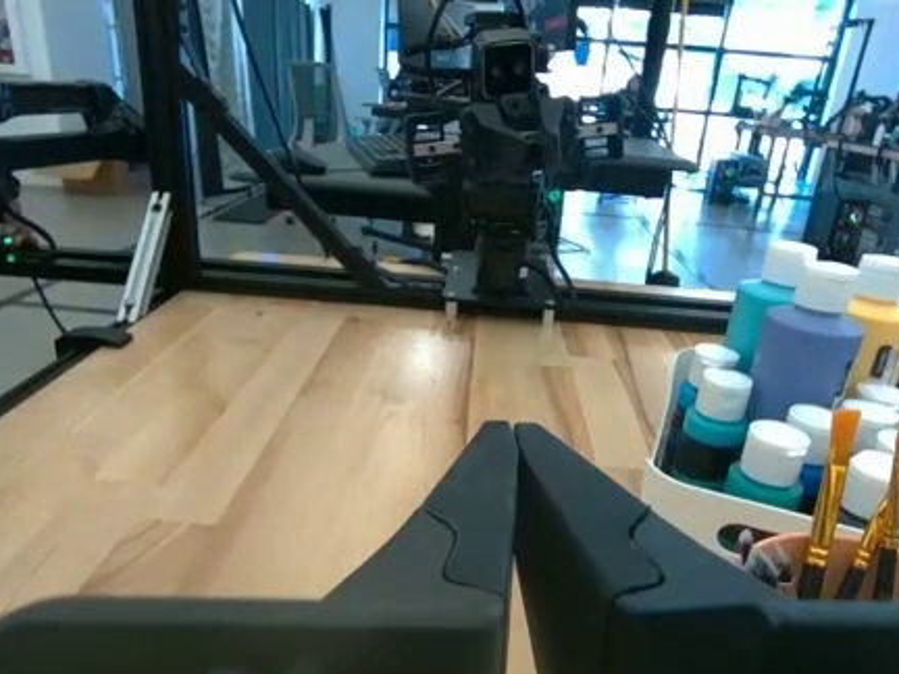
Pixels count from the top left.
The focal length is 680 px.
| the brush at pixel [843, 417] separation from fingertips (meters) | 0.130 |
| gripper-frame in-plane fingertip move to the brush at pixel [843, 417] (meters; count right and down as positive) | (0.100, 0.022) |
